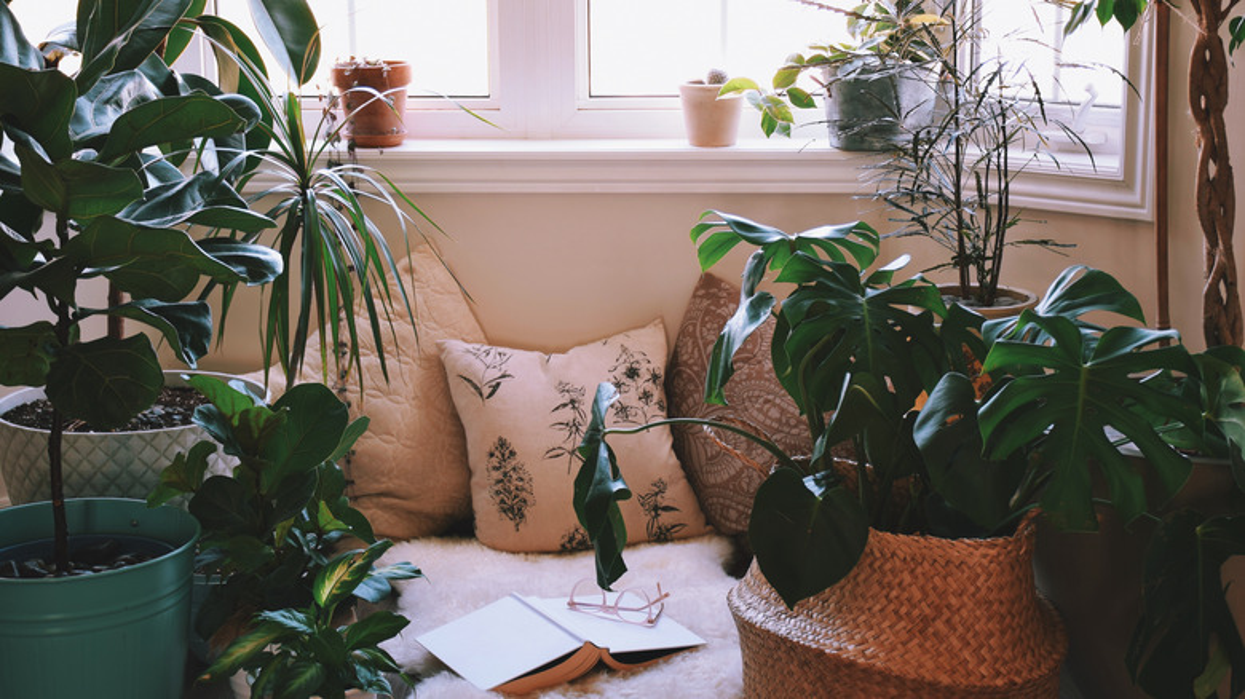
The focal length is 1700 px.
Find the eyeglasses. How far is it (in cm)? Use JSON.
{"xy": [620, 604], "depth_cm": 242.6}
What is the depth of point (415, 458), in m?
2.668
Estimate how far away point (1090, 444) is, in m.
1.799
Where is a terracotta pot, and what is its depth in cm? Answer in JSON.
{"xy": [1001, 300], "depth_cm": 241.5}
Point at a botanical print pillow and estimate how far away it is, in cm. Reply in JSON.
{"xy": [549, 433], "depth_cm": 263.8}
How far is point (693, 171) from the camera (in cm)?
275.6
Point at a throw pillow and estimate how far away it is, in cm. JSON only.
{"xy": [407, 410], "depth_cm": 267.3}
